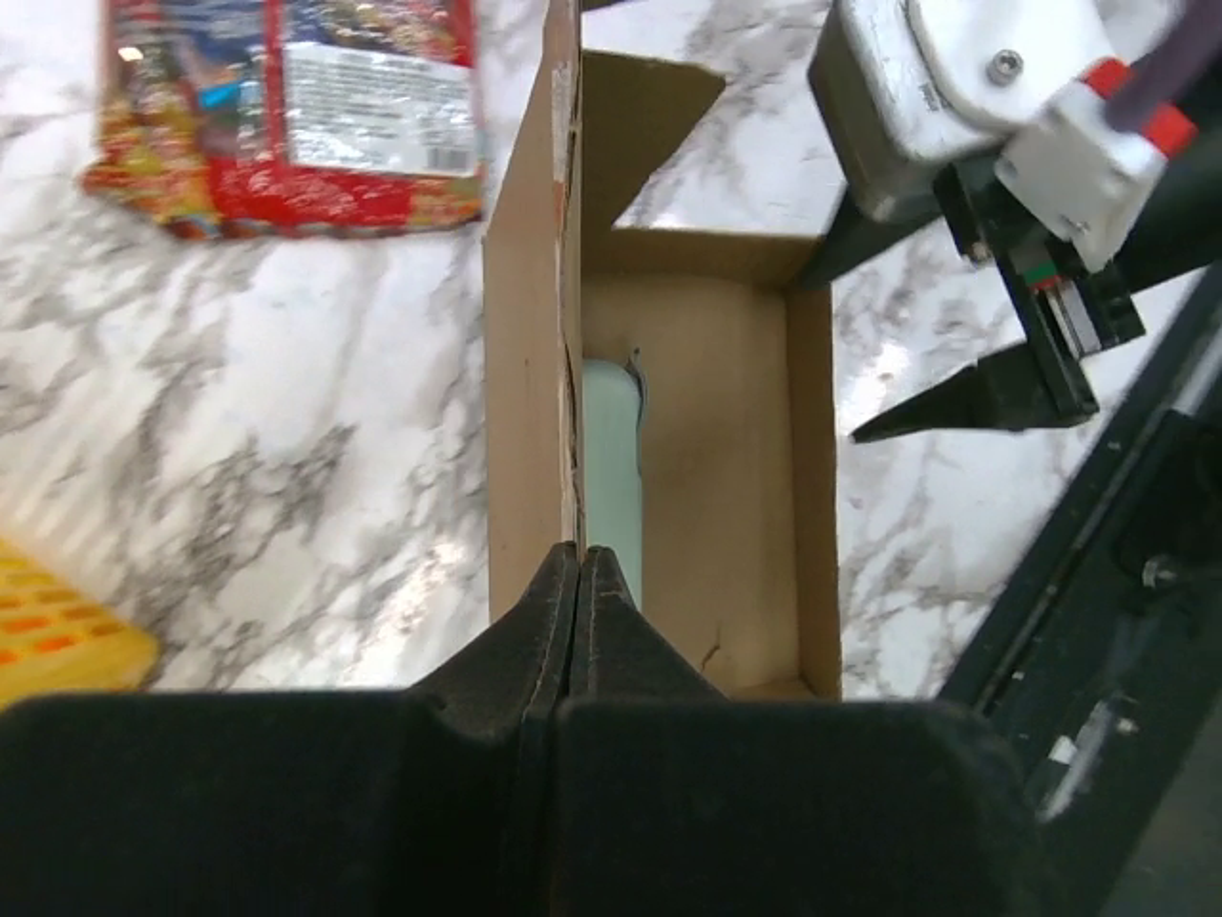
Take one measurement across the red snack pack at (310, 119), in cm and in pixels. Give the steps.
True size ≈ 19.8 cm
Edges: (100, 119), (478, 119)
Apparent size = 478 - 100 = 378 px
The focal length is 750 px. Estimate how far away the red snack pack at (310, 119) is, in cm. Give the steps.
Distance from the camera = focal length × true size / apparent size = 750 × 19.8 / 378 = 39.3 cm
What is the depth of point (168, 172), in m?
0.401
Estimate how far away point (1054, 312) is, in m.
0.181
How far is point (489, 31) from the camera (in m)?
0.454
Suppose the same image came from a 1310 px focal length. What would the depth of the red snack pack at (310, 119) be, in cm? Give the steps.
Distance from the camera = focal length × true size / apparent size = 1310 × 19.8 / 378 = 68.6 cm
